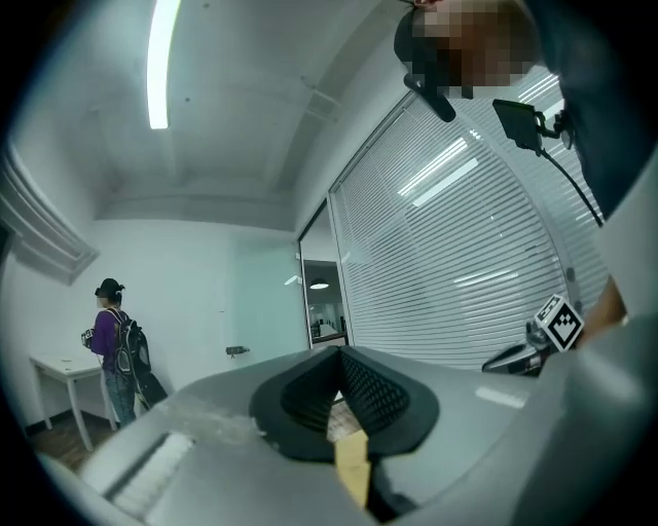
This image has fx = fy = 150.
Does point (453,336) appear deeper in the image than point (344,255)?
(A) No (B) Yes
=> A
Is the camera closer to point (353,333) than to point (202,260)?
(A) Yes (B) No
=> A
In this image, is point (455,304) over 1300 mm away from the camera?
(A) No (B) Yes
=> A
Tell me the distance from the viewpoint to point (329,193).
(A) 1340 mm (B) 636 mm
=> A
